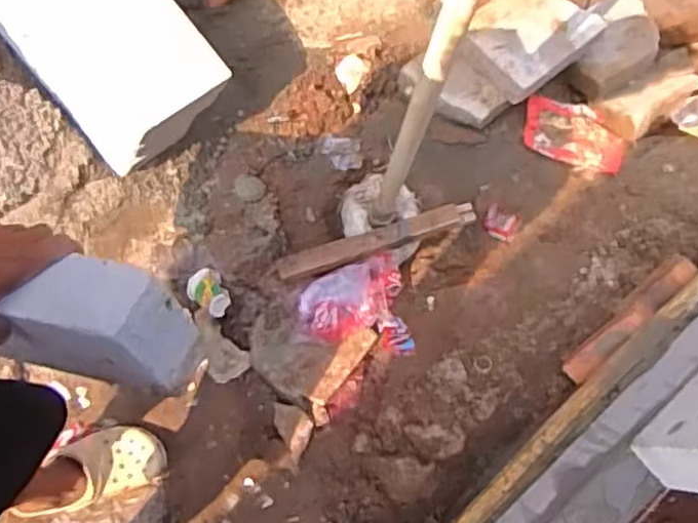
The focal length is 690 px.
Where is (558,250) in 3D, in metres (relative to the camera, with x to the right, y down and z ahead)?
(0.420, -0.028, 1.384)

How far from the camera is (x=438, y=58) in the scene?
2.270 feet

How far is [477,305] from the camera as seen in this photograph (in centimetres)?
134.1

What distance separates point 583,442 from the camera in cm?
112.2

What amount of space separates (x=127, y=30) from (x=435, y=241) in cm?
70.3

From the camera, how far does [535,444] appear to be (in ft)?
3.954

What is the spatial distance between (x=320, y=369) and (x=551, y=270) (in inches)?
19.64

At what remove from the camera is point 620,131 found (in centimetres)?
144.7

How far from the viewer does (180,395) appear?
4.087 ft

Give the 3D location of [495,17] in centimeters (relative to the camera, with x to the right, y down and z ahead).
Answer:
(29.7, -49.8, 134.4)

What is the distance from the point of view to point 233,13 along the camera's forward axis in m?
1.417

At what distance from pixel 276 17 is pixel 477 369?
0.834 m

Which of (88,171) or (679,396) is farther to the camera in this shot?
(88,171)

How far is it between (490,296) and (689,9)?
854mm

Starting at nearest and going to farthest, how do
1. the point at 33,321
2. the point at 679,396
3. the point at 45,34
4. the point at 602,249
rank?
the point at 33,321, the point at 679,396, the point at 45,34, the point at 602,249

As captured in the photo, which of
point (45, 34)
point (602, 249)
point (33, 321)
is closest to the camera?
point (33, 321)

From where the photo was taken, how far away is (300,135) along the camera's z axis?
137.1cm

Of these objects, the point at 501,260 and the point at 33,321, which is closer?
the point at 33,321

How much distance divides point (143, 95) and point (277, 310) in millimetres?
451

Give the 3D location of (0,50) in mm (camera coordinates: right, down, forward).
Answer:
(-597, -365, 1143)

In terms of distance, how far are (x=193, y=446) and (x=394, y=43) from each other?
0.910m

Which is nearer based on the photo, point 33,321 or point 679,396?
point 33,321

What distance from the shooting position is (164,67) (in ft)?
3.914
